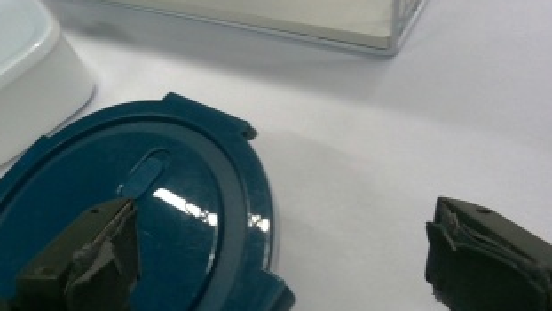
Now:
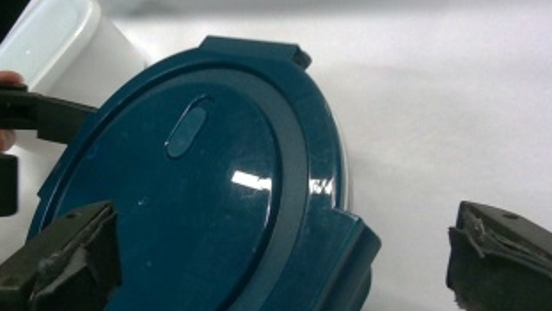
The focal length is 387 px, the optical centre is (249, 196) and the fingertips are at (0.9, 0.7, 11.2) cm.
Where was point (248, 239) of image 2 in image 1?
[190, 284]
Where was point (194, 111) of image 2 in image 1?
[151, 160]
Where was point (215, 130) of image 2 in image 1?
[170, 182]
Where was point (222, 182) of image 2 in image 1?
[173, 229]
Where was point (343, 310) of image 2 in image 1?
out of view
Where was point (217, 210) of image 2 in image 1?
[165, 254]
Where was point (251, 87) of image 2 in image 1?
[204, 150]
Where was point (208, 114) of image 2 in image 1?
[164, 166]
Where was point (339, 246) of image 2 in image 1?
[264, 301]
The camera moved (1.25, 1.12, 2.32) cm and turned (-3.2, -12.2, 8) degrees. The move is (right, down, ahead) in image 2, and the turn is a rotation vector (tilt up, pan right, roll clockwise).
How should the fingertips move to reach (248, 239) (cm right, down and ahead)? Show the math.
In image 1: (190, 284)
Lens distortion: small
Without the rotation = (190, 284) rotated by (3.2, 12.2, -8) degrees = (284, 263)
Parallax in x = 284 - 248 = 36 px
Pixels from centre = 284 - 249 = 35 px
Depth = (focal length * move right - pixels from centre * move ahead) / parallax = (387 * 1.25 - 35 * 2.32) / 36 = (483.75 - 81.2) / 36 = 402.55 / 36 = 11.2 cm
Right of the camera = (x - centre x) * depth / focal length = (248 - 249) * 11.2 / 387 = 0.0 cm
Down from the camera = (y - centre y) * depth / focal length = (239 - 196) * 11.2 / 387 = 1.2 cm
From the fingertips = (right, down, depth) - fingertips = (0.0, 1.2, 11.2) - (0.9, 0.7, 11.2) = (-0.9, 0.5, 0.0) cm
If I closed now, would that point be between the fingertips? yes
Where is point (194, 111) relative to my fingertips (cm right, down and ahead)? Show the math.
In image 1: (151, 160)
Lens distortion: small
Without the rotation = (151, 160) rotated by (3.2, 12.2, -8) degrees = (229, 148)
Parallax in y = 148 - 111 = 37 px
Pixels from centre = 148 - 196 = -48 px
Depth = (focal length * move down - pixels from centre * move ahead) / parallax = (387 * 1.12 - (-48) * 2.32) / 37 = (433.44 - (-111.36)) / 37 = 544.8 / 37 = 14.7 cm
Right of the camera = (x - centre x) * depth / focal length = (194 - 249) * 14.7 / 387 = -2.1 cm
Down from the camera = (y - centre y) * depth / focal length = (111 - 196) * 14.7 / 387 = -3.2 cm
From the fingertips = (right, down, depth) - fingertips = (-2.1, -3.2, 14.7) - (0.9, 0.7, 11.2) = (-3.0, -3.9, 3.5) cm
If I closed now, would that point be between the fingertips? no
